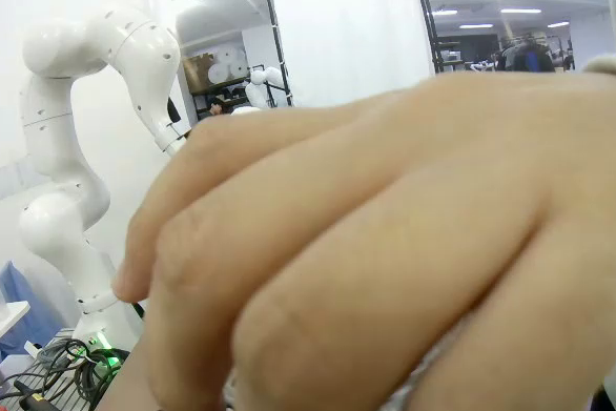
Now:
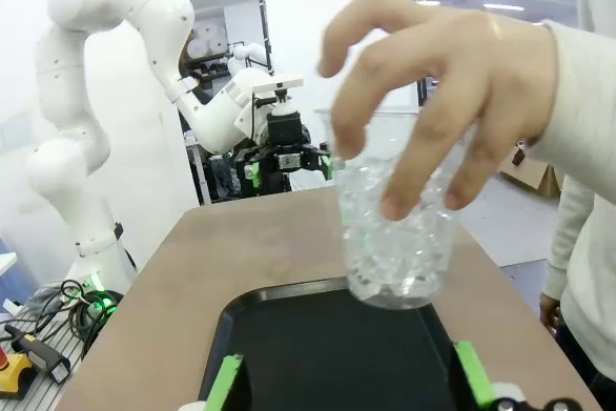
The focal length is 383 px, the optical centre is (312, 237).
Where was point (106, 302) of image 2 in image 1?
[111, 361]
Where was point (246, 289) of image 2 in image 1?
hidden
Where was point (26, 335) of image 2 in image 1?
[34, 394]
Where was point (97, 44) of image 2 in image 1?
[105, 79]
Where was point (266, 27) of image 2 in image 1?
[281, 51]
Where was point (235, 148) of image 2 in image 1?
hidden
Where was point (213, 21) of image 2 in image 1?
[232, 45]
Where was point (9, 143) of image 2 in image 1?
[26, 181]
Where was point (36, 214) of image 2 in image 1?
hidden
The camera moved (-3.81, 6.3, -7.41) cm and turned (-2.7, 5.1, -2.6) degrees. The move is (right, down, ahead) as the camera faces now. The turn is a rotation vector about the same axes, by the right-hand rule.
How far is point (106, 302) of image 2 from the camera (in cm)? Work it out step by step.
Same point in image 1: (111, 361)
Lens distortion: too large to triangulate
Depth ~ 73.3 cm
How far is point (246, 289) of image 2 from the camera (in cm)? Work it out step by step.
Same point in image 1: hidden, so can't triangulate
Depth ~ 55.0 cm
